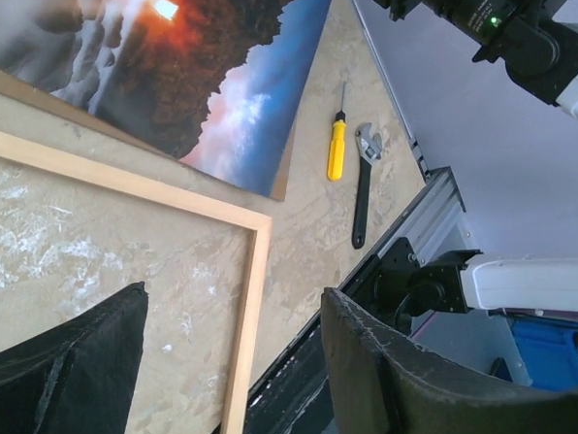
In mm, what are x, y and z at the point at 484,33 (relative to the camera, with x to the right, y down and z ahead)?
(190, -180, 425)

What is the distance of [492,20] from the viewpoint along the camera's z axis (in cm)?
41.5

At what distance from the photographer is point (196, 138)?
0.45 meters

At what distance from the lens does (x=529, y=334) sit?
88.8cm

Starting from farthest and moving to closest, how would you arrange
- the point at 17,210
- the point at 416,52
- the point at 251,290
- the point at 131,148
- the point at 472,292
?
the point at 416,52
the point at 472,292
the point at 251,290
the point at 131,148
the point at 17,210

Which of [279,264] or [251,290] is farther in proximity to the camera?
[279,264]

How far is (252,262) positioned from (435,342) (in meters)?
0.42

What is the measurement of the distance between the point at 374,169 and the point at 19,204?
1.600 feet

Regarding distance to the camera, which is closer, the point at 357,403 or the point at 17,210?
the point at 357,403

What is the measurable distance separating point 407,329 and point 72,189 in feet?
1.69

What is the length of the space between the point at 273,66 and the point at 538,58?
0.28 metres

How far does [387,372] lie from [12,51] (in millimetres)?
401

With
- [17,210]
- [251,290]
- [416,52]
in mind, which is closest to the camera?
[17,210]

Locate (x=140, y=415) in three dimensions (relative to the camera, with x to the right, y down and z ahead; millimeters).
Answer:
(-144, 191, 386)

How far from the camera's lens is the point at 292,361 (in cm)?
51.9

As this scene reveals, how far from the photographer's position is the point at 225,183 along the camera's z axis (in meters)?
0.47

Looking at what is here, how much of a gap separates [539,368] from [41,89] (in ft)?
3.41

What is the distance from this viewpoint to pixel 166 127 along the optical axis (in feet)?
1.40

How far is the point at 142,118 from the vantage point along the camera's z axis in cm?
40.9

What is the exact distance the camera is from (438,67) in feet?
2.31

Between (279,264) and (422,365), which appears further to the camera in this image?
(279,264)

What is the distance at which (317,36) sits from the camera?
592 millimetres

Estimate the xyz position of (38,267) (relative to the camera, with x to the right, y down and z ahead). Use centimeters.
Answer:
(-21.6, 4.3, 34.0)
